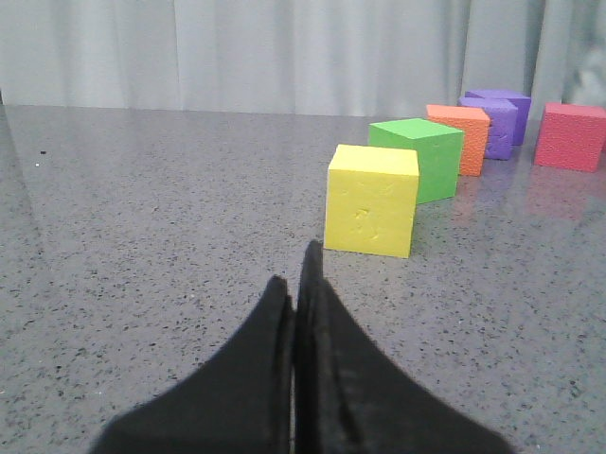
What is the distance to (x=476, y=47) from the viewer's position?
27.33 inches

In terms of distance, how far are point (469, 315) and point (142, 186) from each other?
0.313 m

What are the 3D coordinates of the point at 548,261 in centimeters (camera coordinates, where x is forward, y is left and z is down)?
(32.5, -17.0, 3.9)

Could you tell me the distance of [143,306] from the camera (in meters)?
0.267

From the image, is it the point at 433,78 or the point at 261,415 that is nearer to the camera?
the point at 261,415

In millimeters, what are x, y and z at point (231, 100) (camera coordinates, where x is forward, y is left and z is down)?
(753, 117, -171)

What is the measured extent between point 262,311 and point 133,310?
0.188m

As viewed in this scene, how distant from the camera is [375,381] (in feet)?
0.241

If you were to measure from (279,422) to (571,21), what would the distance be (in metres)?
0.791

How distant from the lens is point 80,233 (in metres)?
0.350

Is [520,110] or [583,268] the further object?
[520,110]

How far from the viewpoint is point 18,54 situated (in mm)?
735

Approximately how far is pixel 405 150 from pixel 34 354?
26.8 cm

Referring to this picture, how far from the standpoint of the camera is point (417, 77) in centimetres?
73.1

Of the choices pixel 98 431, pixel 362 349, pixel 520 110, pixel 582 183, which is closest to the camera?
pixel 362 349

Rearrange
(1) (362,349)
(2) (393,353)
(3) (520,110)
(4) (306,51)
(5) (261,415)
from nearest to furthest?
(5) (261,415)
(1) (362,349)
(2) (393,353)
(3) (520,110)
(4) (306,51)

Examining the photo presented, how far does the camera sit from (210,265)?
31.0 centimetres

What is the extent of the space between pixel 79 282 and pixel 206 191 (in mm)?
164

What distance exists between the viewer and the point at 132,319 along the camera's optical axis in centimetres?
25.6

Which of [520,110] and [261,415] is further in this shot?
[520,110]

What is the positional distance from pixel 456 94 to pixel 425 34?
10.7 cm

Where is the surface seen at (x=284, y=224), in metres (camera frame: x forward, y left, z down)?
(0.371, 0.015, 0.015)

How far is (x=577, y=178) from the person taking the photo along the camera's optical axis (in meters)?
0.490
